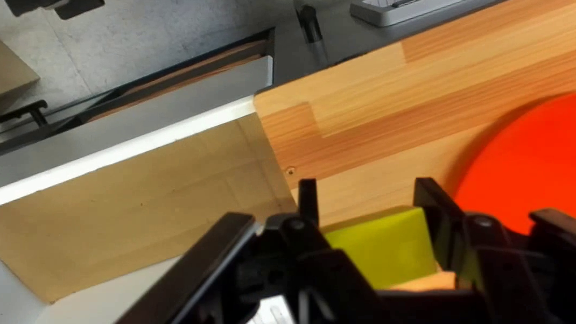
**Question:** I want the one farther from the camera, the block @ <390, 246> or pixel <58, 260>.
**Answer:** pixel <58, 260>

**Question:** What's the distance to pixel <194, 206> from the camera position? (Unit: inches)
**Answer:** 16.2

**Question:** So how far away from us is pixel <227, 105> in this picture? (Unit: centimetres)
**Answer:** 28.8

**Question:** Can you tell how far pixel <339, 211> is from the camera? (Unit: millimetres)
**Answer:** 309

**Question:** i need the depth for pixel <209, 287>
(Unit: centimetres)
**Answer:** 9.6

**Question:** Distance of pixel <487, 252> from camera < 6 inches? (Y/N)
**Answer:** Y

